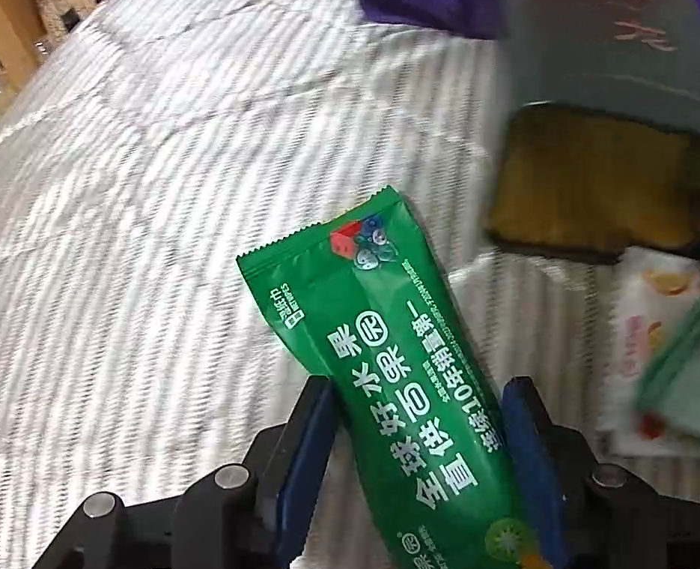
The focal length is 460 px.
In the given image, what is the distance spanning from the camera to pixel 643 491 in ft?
0.213

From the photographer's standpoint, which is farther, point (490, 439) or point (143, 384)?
point (143, 384)

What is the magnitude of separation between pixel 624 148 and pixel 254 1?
242 millimetres

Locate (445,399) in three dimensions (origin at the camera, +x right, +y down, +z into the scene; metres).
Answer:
(0.024, 0.030, 0.113)

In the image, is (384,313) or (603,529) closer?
(603,529)

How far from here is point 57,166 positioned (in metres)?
0.196

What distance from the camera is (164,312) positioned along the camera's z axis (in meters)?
0.150

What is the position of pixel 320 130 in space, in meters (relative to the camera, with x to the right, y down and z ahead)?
(-0.013, -0.062, 0.178)

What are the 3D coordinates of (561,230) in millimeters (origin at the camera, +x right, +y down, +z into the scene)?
(62, -16, 125)

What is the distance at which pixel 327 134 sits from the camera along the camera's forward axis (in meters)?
0.177

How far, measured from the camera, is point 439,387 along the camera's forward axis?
11.4 cm

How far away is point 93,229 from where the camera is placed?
0.172 meters

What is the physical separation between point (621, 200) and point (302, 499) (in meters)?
0.108

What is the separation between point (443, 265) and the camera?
14.2 centimetres

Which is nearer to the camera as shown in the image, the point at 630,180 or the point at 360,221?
the point at 630,180

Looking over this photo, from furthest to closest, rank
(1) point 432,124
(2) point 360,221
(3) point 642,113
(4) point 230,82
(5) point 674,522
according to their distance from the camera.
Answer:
(4) point 230,82
(1) point 432,124
(2) point 360,221
(3) point 642,113
(5) point 674,522

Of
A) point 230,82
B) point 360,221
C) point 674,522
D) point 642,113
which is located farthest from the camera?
point 230,82

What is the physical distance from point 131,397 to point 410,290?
0.321 feet

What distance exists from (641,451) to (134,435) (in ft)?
0.510

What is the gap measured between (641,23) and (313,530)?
173 mm

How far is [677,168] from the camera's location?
89 mm

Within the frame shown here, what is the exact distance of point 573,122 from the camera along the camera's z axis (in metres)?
0.089

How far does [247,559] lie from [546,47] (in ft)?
0.424
